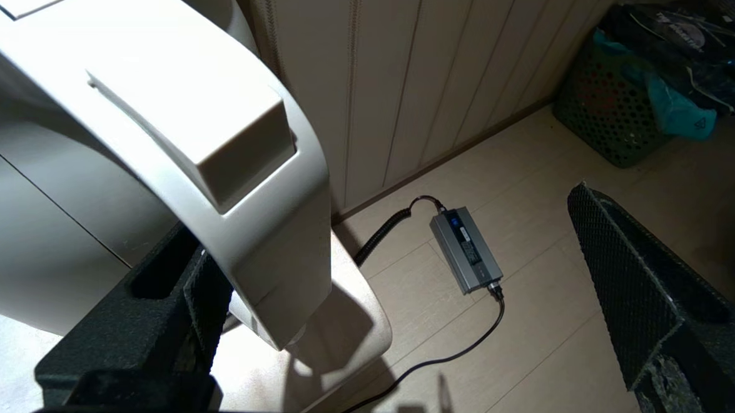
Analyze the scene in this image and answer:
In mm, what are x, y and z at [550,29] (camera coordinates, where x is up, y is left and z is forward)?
(425, -439, 940)

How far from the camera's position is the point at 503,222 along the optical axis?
3.771 feet

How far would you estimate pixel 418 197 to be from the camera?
3.883 ft

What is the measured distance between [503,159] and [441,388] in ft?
2.296

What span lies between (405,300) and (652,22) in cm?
94.0

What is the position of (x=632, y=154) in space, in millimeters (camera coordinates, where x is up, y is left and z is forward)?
(156, -798, 1174)

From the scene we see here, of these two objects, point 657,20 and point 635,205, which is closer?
point 657,20

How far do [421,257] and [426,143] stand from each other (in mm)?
310

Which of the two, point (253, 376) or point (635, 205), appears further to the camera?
point (635, 205)

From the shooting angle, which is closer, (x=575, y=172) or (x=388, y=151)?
(x=388, y=151)

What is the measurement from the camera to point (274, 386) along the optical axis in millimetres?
239

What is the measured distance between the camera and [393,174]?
1.125 meters

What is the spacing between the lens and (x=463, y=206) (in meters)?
1.169

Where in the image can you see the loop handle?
[254, 183]

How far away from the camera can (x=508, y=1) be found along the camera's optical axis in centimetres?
74.7

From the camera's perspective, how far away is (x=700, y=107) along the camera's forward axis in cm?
93.6

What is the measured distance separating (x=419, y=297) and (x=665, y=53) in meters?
0.845

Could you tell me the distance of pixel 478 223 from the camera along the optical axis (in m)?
1.147
